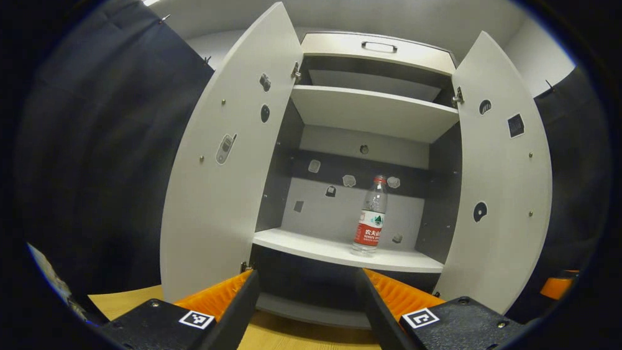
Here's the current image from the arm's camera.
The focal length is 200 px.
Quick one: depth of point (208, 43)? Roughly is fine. ~128 cm
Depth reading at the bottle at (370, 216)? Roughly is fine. ~44 cm
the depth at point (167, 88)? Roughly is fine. ~71 cm
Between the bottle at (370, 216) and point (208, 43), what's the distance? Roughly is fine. ~205 cm
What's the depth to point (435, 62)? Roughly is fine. ~43 cm
